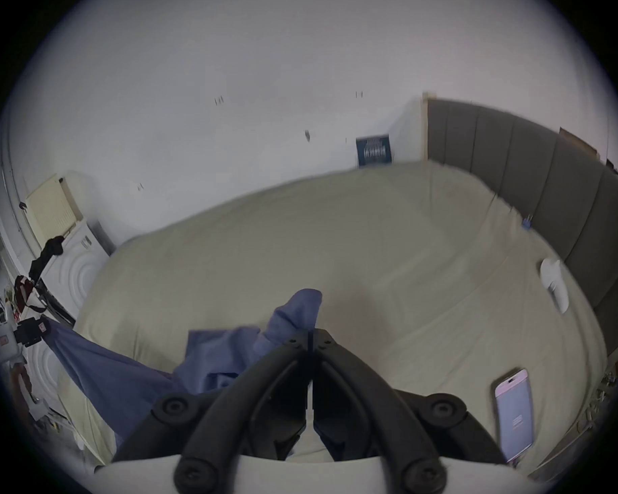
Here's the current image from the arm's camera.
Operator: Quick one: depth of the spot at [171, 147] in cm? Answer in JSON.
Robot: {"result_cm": 71.1}
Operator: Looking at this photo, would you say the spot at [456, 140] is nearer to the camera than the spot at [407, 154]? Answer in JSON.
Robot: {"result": true}
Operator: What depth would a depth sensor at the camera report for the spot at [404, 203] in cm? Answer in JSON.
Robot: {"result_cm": 51.3}
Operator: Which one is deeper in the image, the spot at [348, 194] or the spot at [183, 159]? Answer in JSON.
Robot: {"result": "spot at [183, 159]"}
